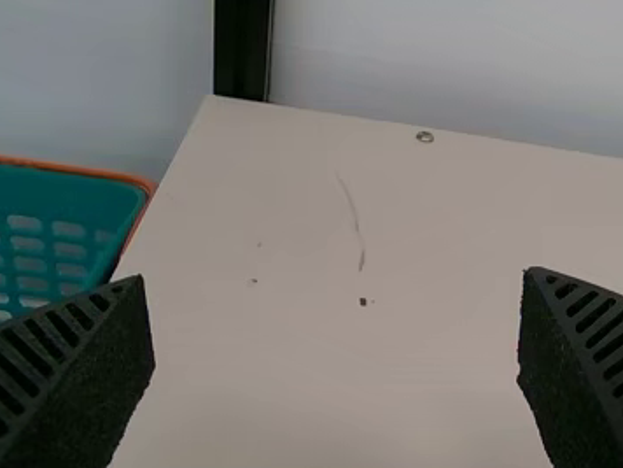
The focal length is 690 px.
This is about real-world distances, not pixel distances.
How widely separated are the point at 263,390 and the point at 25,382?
0.208 metres

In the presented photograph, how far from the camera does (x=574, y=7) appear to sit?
0.516 m

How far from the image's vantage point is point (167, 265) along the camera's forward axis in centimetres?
36.9

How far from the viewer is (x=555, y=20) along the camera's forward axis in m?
0.523

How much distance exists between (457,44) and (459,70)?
2.1 centimetres

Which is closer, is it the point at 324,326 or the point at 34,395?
the point at 34,395

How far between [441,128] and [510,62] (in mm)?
77

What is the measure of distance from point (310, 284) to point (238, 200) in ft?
0.287

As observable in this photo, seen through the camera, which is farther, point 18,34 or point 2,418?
point 18,34

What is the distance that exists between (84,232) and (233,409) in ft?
0.939

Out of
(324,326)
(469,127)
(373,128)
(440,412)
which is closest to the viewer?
(440,412)

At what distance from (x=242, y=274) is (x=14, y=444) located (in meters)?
0.277

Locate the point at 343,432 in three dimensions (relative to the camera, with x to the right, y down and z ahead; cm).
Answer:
(1.4, 8.5, 28.8)

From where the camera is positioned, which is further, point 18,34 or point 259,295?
point 18,34

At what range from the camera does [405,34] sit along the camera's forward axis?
543 millimetres

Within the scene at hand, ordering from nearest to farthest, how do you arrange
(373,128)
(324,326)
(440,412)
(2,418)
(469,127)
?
1. (2,418)
2. (440,412)
3. (324,326)
4. (373,128)
5. (469,127)

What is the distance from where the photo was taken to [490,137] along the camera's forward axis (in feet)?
1.899

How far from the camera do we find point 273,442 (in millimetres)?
281

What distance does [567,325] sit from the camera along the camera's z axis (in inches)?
4.27

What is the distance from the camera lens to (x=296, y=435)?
285 millimetres

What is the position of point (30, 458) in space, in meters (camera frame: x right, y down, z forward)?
(-0.038, 0.030, 0.094)

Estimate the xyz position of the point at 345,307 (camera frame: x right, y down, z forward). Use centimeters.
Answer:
(1.8, 3.8, 35.4)

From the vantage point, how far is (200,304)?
0.347 metres
